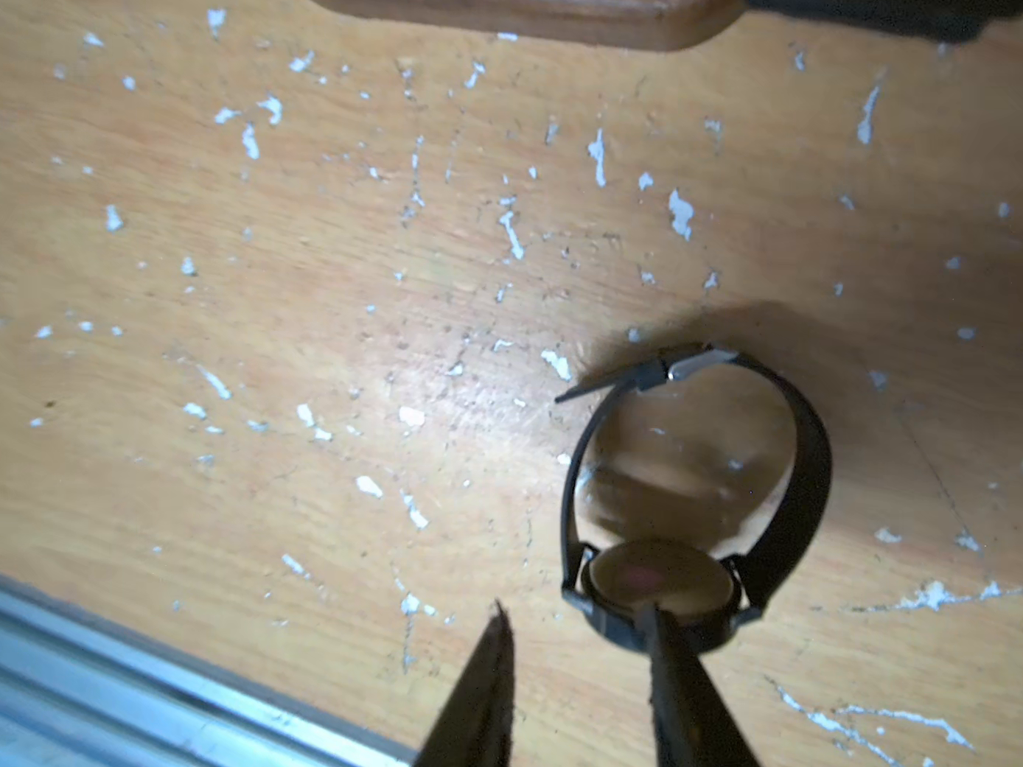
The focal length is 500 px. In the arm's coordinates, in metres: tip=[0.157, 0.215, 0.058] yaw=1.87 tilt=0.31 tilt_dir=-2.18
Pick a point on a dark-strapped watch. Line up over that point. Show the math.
Dark-strapped watch: at (715, 594)
Spot straight below the gripper: (605, 505)
Offset right in the picture ~ 0.030 m
Offset up in the picture ~ -0.008 m
Picture right, in the arm's axes = (cos(yaw), sin(yaw)) = (cos(1.87), sin(1.87)) = (-0.295, 0.956)
Picture up, in the arm's axes = (-sin(yaw), cos(yaw)) = (-0.956, -0.295)
Move = offset right * picture right + offset up * picture up = 0.030 * (-0.295, 0.956) + (-0.008) * (-0.956, -0.295) = (-0.001, 0.031) m
Goal = tip + move = (0.157, 0.215) + (-0.001, 0.031) = (0.156, 0.246) m
Distance to move = sqrt((-0.001)**2 + 0.031**2) = 0.031 m
Already lined up (within 0.02 m)? 0.031 >= 0.02, so no
